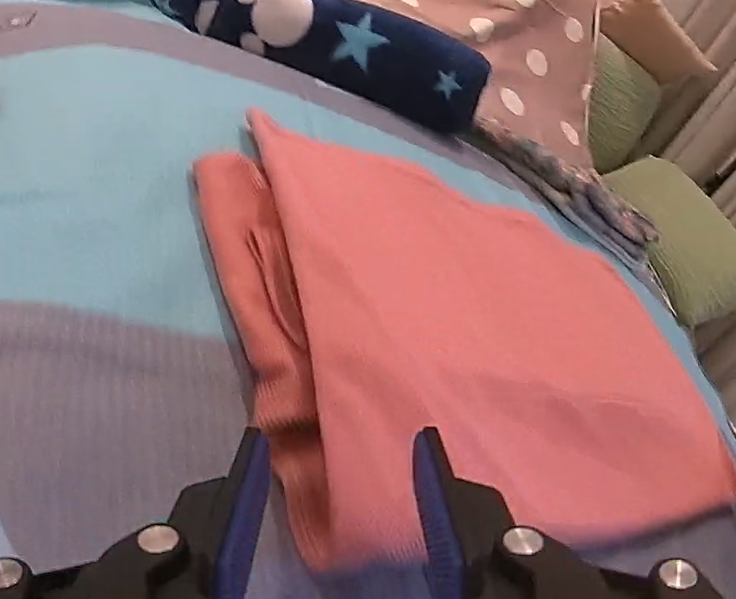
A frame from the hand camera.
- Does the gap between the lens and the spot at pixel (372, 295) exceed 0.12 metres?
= yep
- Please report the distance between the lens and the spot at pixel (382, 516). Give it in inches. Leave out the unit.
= 6.4
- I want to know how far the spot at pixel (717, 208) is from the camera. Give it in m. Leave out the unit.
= 1.216
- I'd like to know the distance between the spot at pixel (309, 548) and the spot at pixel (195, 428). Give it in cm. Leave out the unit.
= 5.4
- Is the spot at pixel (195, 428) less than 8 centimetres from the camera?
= nope
